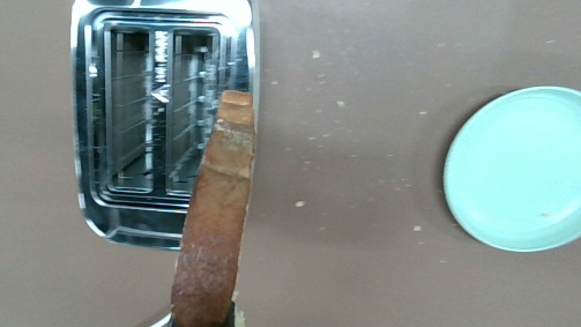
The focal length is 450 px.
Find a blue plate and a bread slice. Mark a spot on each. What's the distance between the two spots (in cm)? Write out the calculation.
Blue plate: pixel (521, 162), depth ≈ 52.8 cm
Bread slice: pixel (206, 275), depth ≈ 13.6 cm
Difference in the image plane ≈ 35.4 cm
Depth difference = 52.8 − 13.6 = 39.2 cm
Distance = √(difference in the image plane² + depth difference²) = √(35.4² + 39.2²) = 52.8 cm
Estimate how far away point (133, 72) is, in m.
0.38
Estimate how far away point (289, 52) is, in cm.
52.8
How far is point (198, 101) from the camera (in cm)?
40.7
